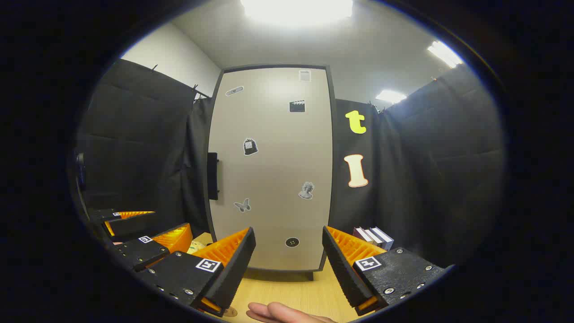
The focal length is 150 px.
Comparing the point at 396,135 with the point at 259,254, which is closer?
the point at 259,254

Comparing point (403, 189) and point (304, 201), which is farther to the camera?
point (403, 189)

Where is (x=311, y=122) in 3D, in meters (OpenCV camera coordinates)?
(0.053, -0.105, 0.298)

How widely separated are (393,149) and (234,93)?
90.9 centimetres

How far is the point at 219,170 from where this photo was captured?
0.978 ft

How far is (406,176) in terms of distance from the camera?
0.596 metres

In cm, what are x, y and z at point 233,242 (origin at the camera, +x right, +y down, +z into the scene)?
(-4.9, 7.9, 10.5)

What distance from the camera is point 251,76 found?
0.976 feet

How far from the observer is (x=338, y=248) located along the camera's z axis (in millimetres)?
92

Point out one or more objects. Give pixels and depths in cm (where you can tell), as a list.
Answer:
- cabinet door [273, 170]: 30.0 cm
- bench [291, 291]

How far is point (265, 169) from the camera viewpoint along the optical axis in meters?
0.300

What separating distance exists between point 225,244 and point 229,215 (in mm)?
225

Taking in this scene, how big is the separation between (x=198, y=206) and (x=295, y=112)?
30.57 inches

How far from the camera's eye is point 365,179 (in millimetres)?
794

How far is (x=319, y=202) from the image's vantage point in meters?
0.298

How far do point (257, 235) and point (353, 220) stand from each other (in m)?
0.724

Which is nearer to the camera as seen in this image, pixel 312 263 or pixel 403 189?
pixel 312 263

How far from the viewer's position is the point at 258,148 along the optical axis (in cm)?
30.0
